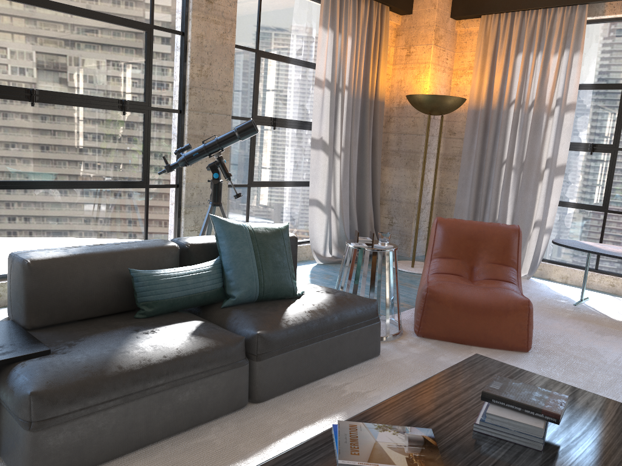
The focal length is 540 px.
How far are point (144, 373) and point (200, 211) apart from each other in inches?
108

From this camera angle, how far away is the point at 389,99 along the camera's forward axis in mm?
6472

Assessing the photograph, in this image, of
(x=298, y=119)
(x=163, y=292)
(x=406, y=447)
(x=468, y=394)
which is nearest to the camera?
(x=406, y=447)

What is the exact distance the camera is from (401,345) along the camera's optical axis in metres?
3.52

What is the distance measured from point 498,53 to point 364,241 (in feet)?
11.2

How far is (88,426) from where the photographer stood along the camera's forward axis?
1968mm

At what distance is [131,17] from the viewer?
407 cm

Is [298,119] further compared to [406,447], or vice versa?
[298,119]

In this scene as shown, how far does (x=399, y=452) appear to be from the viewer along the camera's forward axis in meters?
1.66

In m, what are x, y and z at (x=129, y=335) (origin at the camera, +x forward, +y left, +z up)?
(2.31, 0.78, -0.44)

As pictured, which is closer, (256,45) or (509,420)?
(509,420)

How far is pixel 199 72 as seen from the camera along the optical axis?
4.50m

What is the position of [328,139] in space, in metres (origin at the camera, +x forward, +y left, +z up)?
(5.55, -0.18, 0.96)

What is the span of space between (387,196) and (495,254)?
2.63m

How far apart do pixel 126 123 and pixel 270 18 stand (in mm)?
1790

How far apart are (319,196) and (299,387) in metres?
3.10

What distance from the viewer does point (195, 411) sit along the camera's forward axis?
232 centimetres

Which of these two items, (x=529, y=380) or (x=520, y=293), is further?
(x=520, y=293)

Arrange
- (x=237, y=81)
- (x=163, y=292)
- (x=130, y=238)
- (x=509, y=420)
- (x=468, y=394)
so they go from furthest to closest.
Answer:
(x=237, y=81)
(x=130, y=238)
(x=163, y=292)
(x=468, y=394)
(x=509, y=420)

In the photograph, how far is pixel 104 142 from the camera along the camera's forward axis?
13.4 ft

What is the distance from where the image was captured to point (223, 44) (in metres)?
4.62

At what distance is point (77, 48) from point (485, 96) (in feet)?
13.8

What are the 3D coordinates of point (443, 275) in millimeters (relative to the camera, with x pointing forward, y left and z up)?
(4010, -984, -314)
